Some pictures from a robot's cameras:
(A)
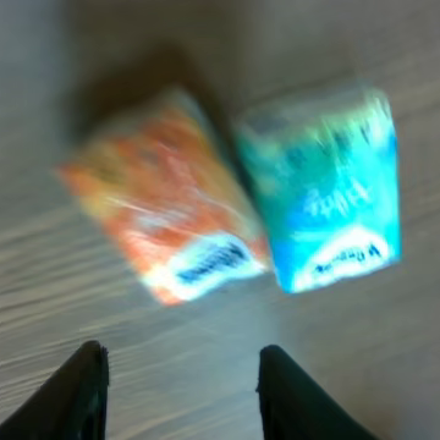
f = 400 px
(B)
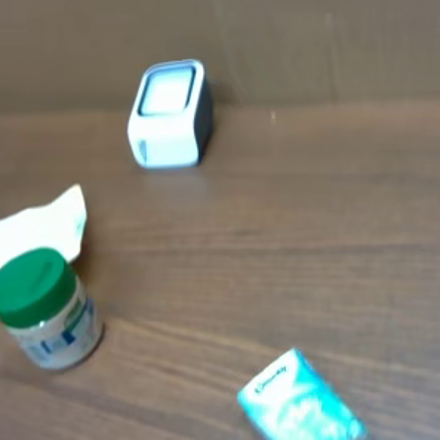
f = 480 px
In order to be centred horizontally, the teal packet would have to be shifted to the left.
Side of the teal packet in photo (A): right.
